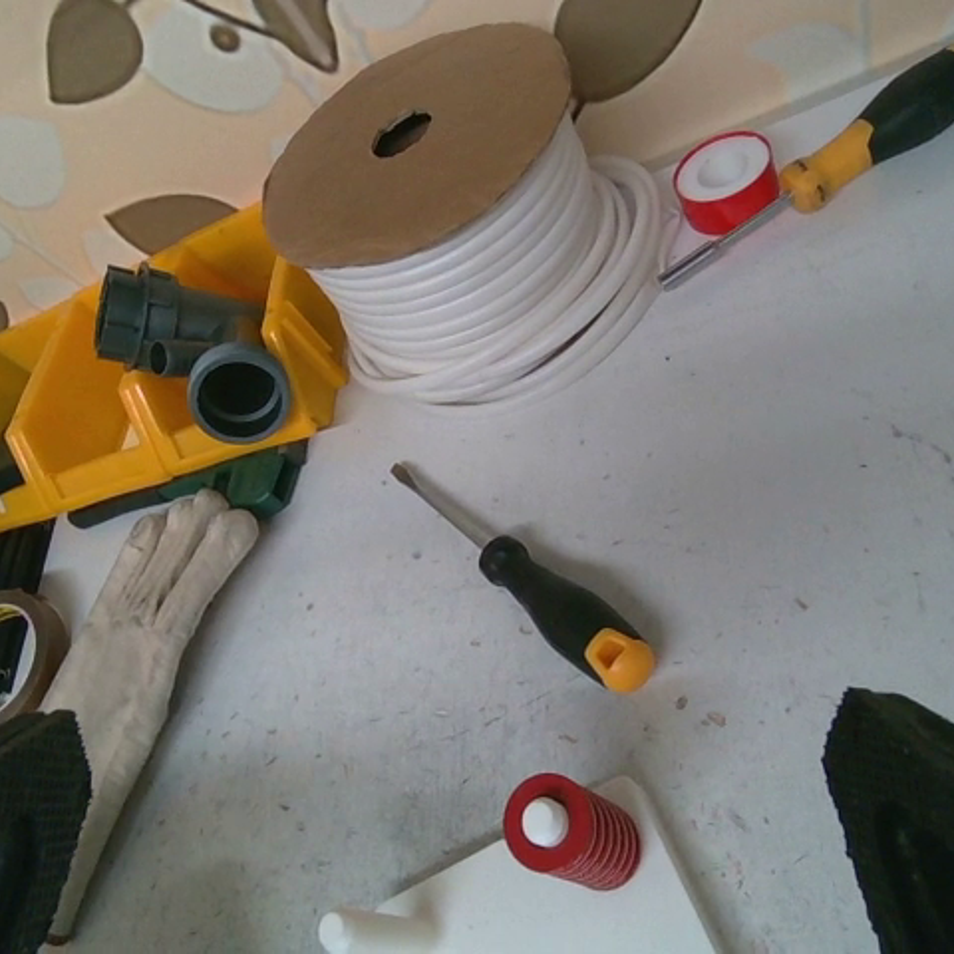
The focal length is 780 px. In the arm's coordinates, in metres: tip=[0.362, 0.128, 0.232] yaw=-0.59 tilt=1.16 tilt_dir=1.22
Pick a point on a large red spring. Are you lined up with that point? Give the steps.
Large red spring: pixel (567, 833)
Spot straight below the gripper: (772, 924)
Gap right in the image ≈ -0.044 m
Gap up in the image ≈ 0.020 m
Image right, in the arm's axes = (cos(yaw), sin(yaw)) = (cos(-0.59), sin(-0.59)) = (0.831, -0.556)
Image up, in the arm's axes = (-sin(yaw), cos(yaw)) = (0.556, 0.831)
Move = gap right × image right + gap up × image up = -0.044 × (0.831, -0.556) + 0.020 × (0.556, 0.831) = (-0.025, 0.041) m
Target = tip + move = (0.362, 0.128) + (-0.025, 0.041) = (0.337, 0.169) m
Length of the move = √((-0.025)² + 0.041²) = 0.048 m
Lined up (within 0.02 m)? 0.048 ≥ 0.02, so no
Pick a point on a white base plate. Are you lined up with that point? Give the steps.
White base plate: pixel (487, 905)
Spot straight below the gripper: (772, 924)
Gap right in the image ≈ -0.096 m
Gap up in the image ≈ 0.009 m
Image right, in the arm's axes = (cos(yaw), sin(yaw)) = (cos(-0.59), sin(-0.59)) = (0.831, -0.556)
Image up, in the arm's axes = (-sin(yaw), cos(yaw)) = (0.556, 0.831)
Move = gap right × image right + gap up × image up = -0.096 × (0.831, -0.556) + 0.009 × (0.556, 0.831) = (-0.075, 0.061) m
Target = tip + move = (0.362, 0.128) + (-0.075, 0.061) = (0.287, 0.189) m
Length of the move = √((-0.075)² + 0.061²) = 0.097 m
Lined up (within 0.02 m)? 0.097 ≥ 0.02, so no
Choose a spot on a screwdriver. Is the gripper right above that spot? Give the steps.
Screwdriver: pixel (575, 621)
Spot straight below the gripper: (772, 924)
Gap right in the image ≈ -0.047 m
Gap up in the image ≈ 0.108 m
Image right, in the arm's axes = (cos(yaw), sin(yaw)) = (cos(-0.59), sin(-0.59)) = (0.831, -0.556)
Image up, in the arm's axes = (-sin(yaw), cos(yaw)) = (0.556, 0.831)
Move = gap right × image right + gap up × image up = -0.047 × (0.831, -0.556) + 0.108 × (0.556, 0.831) = (0.021, 0.116) m
Target = tip + move = (0.362, 0.128) + (0.021, 0.116) = (0.383, 0.244) m
Length of the move = √(0.021² + 0.116²) = 0.118 m
Lined up (within 0.02 m)? 0.118 ≥ 0.02, so no
